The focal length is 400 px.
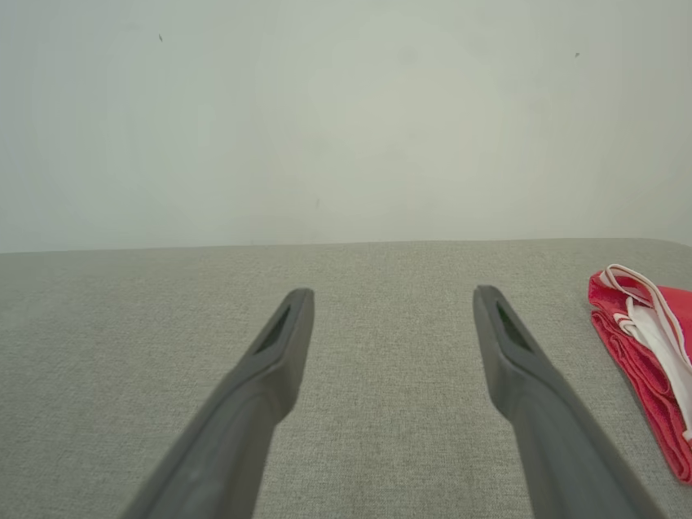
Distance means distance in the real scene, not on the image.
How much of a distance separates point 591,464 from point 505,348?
3.0cm

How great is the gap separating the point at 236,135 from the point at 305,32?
177mm

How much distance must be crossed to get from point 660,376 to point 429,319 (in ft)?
0.54

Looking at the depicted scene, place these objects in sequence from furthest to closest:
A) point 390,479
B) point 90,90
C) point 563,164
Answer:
point 90,90 > point 563,164 > point 390,479

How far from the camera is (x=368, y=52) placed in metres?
0.57

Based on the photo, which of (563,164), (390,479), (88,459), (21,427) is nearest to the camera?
(390,479)

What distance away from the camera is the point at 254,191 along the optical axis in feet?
2.23

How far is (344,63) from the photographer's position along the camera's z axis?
1.908ft

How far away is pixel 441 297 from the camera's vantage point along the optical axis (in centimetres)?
34.3

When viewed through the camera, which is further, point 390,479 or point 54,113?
point 54,113

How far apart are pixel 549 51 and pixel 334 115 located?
311mm

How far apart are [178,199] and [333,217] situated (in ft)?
0.83

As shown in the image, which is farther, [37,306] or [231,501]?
[37,306]

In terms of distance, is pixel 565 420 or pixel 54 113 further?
pixel 54 113

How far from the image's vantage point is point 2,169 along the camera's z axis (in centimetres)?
73.7

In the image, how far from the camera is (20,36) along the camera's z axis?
645mm

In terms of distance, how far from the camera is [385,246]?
47.4cm

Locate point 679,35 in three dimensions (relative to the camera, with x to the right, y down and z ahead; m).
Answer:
(0.445, -0.305, 0.488)

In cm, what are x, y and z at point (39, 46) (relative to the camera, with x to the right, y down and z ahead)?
(-43.5, -30.4, 64.7)

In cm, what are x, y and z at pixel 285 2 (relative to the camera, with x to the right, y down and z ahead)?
(-7.6, -33.9, 56.5)

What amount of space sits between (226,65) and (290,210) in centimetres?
21.9

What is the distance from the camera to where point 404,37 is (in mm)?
554

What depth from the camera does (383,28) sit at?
1.822ft
